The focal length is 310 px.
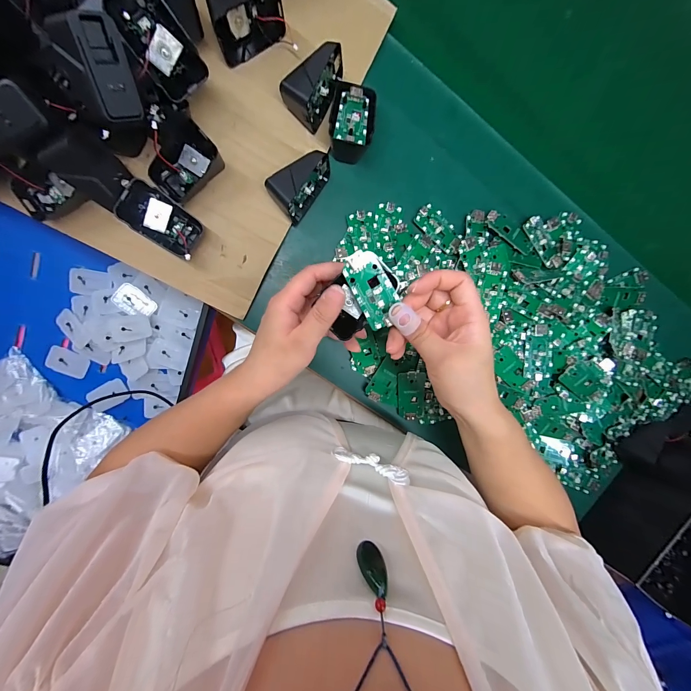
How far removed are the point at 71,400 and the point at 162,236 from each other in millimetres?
486

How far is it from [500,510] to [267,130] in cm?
45.8

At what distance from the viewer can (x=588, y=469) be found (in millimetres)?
415

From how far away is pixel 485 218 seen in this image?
358mm

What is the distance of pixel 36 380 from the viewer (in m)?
0.564

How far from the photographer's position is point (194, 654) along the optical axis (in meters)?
0.141

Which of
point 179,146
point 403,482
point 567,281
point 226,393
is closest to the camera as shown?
point 403,482

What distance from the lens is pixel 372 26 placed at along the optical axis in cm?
32.0

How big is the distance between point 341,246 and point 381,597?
0.308 m

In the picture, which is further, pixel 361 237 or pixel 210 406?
pixel 361 237

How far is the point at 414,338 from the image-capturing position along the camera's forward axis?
0.246 m

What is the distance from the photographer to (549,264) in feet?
1.189

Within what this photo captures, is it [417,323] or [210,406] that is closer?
[417,323]

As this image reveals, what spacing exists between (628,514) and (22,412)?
3.301 ft

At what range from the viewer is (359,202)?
1.135 ft

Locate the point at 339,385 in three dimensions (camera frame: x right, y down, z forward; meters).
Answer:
(-0.008, 0.049, 0.377)

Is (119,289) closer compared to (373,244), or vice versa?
(373,244)

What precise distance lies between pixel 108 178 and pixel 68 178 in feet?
0.100

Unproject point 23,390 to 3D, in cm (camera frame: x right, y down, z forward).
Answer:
(-58.6, 8.1, 56.0)

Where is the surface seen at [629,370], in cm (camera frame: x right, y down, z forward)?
(35.7, 3.2, 38.8)

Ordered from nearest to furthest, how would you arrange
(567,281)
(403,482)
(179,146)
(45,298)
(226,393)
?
(403,482) < (226,393) < (179,146) < (567,281) < (45,298)

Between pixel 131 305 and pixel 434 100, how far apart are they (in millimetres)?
567

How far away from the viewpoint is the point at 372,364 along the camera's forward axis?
366 millimetres
